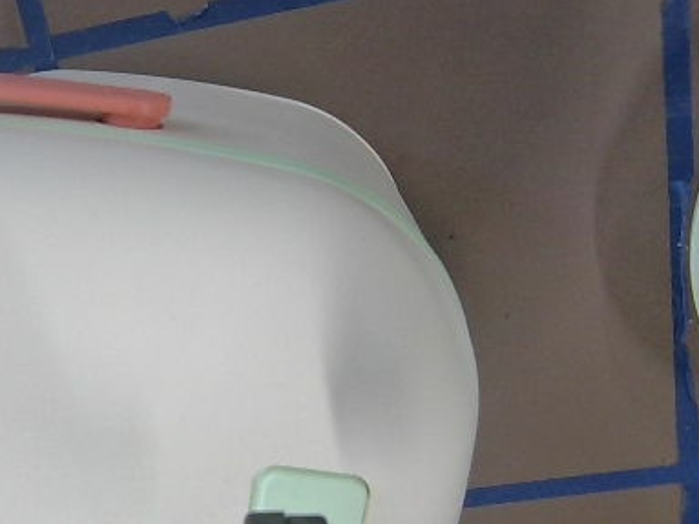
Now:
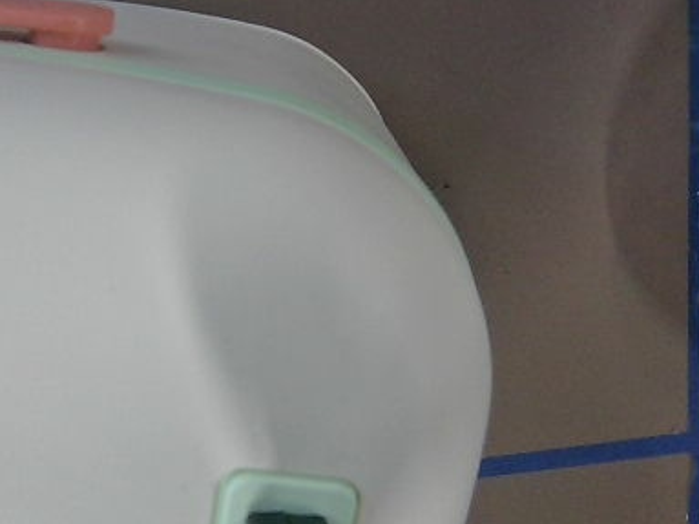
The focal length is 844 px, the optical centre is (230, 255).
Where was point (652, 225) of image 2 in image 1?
[638, 273]
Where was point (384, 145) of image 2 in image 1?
[388, 206]
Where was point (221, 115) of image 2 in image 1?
[259, 183]
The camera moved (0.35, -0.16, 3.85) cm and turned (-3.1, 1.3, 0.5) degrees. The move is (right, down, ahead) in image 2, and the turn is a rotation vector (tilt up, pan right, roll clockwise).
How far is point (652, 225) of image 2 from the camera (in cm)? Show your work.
Match in image 1: (638, 273)
Lens distortion: small
Corrected for the turn = (638, 273) rotated by (3.1, -1.3, -0.5) degrees = (615, 224)
Disparity in x = 615 − 652 = -37 px
Pixels from centre = 615 − 230 = 385 px
Depth = (focal length × move right − pixels from centre × move ahead) ÷ disparity = (844 × 0.35 − 385 × 3.85) ÷ (-37) = (295.4 − 1482.25) ÷ (-37) = -1186.85 ÷ (-37) = 32.1 cm
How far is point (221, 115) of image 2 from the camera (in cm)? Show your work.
Match in image 1: (259, 183)
Lens distortion: small
Corrected for the turn = (259, 183) rotated by (3.1, -1.3, -0.5) degrees = (239, 137)
Disparity in y = 137 − 115 = 22 px
Pixels from centre = 137 − 255 = -118 px
Depth = (focal length × move down − pixels from centre × move ahead) ÷ disparity = (844 × (-0.16) − (-118) × 3.85) ÷ 22 = (-135.04 − (-454.3)) ÷ 22 = 319.26 ÷ 22 = 14.5 cm
